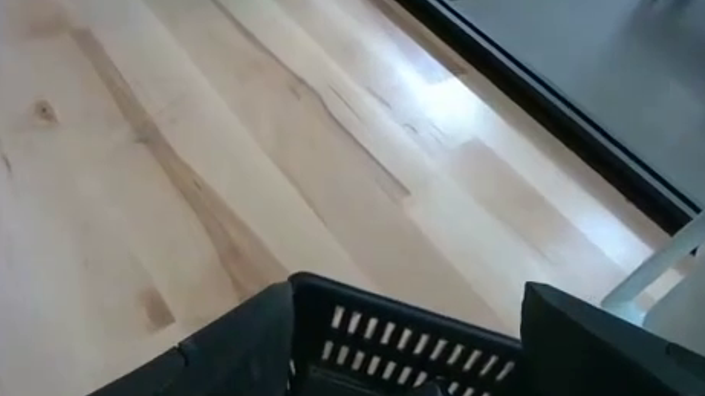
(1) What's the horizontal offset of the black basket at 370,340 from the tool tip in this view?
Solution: 0.4 inches to the left
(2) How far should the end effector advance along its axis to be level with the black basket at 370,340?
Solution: 2.8 inches
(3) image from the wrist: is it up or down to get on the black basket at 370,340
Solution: Down
